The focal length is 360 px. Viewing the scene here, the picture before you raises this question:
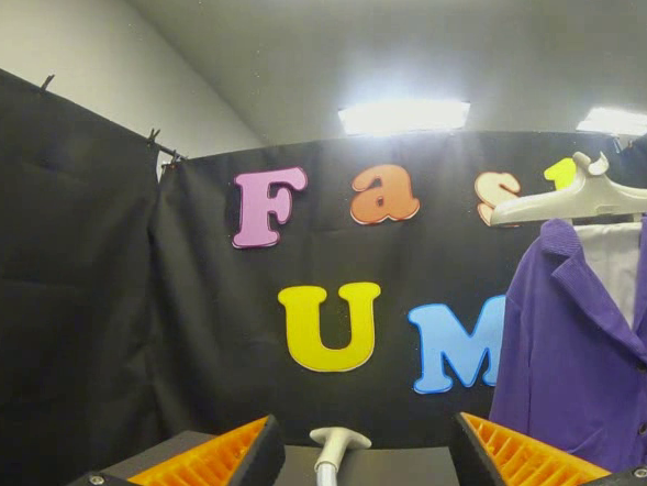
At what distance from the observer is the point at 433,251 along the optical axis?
1.111m

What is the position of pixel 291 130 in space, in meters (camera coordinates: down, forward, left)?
(-1.241, 3.312, 0.327)

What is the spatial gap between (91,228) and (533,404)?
48.79 inches

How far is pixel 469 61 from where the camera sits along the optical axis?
218.4 cm

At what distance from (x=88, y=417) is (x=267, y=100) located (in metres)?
2.758

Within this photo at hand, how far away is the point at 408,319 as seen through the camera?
1050mm

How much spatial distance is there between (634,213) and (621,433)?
436mm

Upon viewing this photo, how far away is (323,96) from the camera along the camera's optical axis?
275.8cm

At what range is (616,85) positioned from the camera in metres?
2.033

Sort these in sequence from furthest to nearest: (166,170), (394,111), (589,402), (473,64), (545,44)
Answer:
(394,111)
(473,64)
(545,44)
(166,170)
(589,402)

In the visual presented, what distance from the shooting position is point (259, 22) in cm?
179.1

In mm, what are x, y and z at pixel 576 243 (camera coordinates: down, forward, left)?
(-6, 455, -384)

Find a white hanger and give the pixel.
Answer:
(588, 200)

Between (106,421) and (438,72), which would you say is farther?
(438,72)

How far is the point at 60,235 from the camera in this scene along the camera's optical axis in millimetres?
872

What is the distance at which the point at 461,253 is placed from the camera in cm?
108.3

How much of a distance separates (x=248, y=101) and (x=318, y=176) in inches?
74.73

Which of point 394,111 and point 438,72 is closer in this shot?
point 438,72
